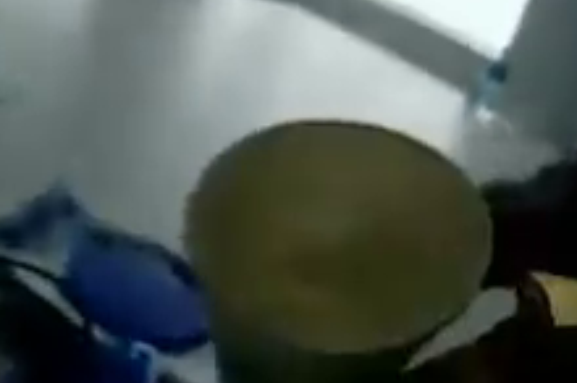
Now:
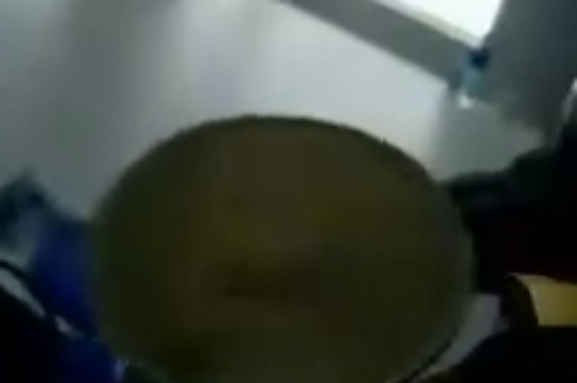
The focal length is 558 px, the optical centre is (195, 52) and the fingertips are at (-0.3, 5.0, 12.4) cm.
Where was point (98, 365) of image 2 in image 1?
[132, 373]
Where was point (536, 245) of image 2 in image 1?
[552, 252]
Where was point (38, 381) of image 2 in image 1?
out of view
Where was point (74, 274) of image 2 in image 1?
[109, 280]
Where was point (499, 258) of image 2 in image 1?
[517, 260]
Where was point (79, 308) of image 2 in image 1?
[115, 315]
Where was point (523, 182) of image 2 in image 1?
[542, 192]
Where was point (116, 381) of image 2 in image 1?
out of view
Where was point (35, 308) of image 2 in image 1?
[71, 314]
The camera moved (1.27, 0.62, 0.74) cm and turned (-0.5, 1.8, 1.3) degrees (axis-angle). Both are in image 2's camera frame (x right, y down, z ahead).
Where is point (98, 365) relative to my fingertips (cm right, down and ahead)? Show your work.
Match in image 1: (132, 373)
Lens distortion: too large to triangulate
Estimated depth ≈ 25.0 cm
Right of the camera ≈ -5.0 cm
Down from the camera ≈ 16.0 cm
Offset = (right, down, depth) - fingertips = (-5.0, 16.0, 25.0) - (-0.3, 5.0, 12.4) = (-4.7, 11.0, 12.6) cm
Between the fingers? no
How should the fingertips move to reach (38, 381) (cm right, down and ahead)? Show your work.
Match in image 1: out of view, so can't triangulate
Estimated depth ≈ 23.9 cm
Right of the camera ≈ -8.0 cm
Down from the camera ≈ 16.7 cm
Offset = (right, down, depth) - fingertips = (-8.0, 16.7, 23.9) - (-0.3, 5.0, 12.4) = (-7.7, 11.7, 11.5) cm
Between the fingers? no
